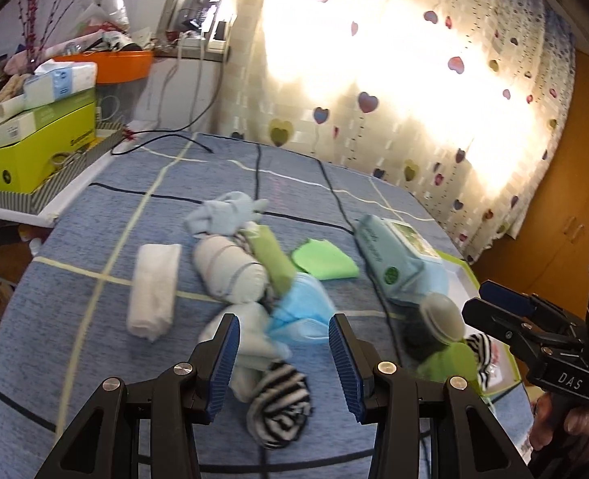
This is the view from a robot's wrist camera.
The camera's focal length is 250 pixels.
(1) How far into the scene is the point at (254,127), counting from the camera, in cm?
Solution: 60.0 centimeters
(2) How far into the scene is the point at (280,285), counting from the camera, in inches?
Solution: 8.6 inches
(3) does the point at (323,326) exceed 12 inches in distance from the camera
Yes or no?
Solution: no
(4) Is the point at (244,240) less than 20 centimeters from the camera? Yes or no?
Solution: no
